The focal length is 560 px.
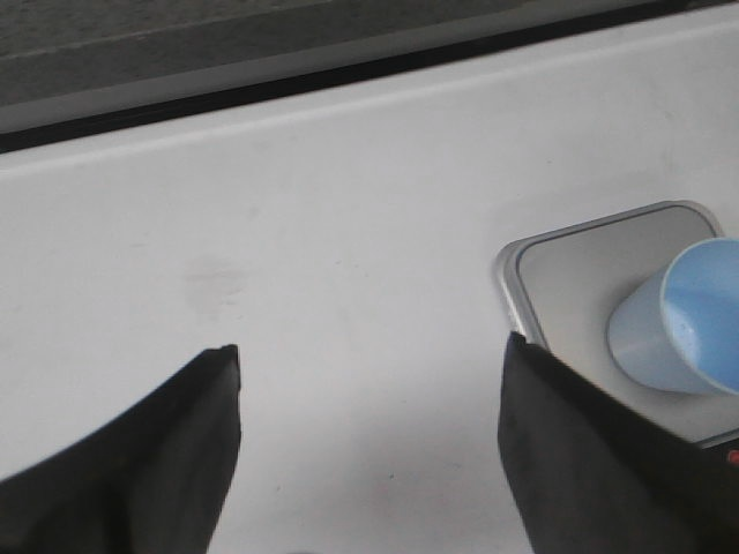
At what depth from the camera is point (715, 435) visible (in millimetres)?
324

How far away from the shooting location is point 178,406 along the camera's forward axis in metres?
0.088

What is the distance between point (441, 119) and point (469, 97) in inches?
1.14

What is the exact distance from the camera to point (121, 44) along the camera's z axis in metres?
0.325

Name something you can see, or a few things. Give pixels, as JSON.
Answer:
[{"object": "cup", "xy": [681, 329]}]

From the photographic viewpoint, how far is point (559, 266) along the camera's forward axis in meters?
0.351

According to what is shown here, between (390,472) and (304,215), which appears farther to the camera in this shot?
(304,215)

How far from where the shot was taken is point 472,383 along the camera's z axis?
1.193 ft

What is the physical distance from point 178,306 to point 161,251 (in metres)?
0.041

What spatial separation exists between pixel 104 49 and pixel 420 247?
0.227m

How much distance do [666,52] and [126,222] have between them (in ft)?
1.402

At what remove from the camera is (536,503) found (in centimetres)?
9.8

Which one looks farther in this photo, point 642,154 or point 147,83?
point 642,154

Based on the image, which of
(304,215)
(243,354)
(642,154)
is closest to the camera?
(243,354)

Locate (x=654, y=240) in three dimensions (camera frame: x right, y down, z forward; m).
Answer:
(0.178, -0.007, 0.357)

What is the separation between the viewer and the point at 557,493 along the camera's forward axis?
0.091m

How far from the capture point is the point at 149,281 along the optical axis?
37.5cm

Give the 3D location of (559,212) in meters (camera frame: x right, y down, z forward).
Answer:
(0.134, -0.027, 0.403)
